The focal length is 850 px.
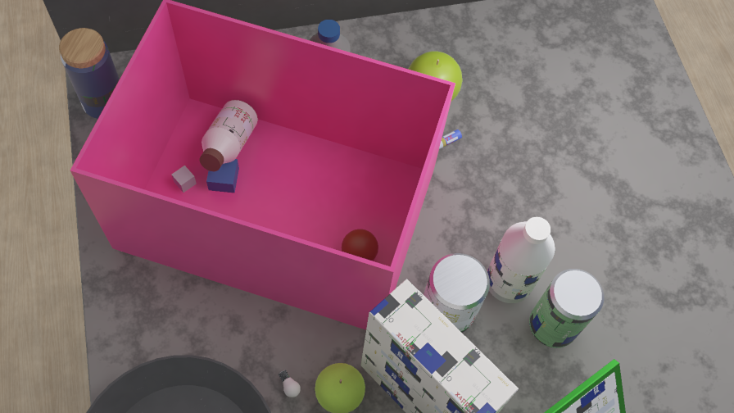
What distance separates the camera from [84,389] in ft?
6.245

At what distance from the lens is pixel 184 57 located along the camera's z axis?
1.166 metres

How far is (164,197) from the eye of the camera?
946 millimetres

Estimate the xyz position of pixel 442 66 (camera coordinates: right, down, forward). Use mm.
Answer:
(108, -200, 1220)

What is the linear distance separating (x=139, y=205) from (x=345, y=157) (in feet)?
1.132

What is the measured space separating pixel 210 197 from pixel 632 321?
0.600 meters

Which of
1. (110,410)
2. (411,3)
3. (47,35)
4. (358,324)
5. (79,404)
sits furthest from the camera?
(47,35)

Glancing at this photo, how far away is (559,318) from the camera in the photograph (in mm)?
1032

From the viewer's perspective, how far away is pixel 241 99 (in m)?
1.216

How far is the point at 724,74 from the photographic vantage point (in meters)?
2.378

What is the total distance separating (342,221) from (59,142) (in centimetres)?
125.9

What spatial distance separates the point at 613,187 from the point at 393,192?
12.63 inches

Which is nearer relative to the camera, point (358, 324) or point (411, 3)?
point (358, 324)

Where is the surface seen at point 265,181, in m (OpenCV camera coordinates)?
(-0.143, -0.035, 1.206)

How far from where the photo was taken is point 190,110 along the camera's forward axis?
1.251 m

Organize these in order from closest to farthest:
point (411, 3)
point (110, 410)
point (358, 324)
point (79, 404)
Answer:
1. point (110, 410)
2. point (358, 324)
3. point (411, 3)
4. point (79, 404)

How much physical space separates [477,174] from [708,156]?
350 millimetres

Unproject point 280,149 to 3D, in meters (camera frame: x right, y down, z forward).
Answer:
(-0.125, -0.082, 1.230)

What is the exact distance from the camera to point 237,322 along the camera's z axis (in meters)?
1.115

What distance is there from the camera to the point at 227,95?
121.8 centimetres

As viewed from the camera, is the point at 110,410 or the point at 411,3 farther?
the point at 411,3

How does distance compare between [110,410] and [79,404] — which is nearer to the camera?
[110,410]

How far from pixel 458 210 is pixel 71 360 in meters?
1.133
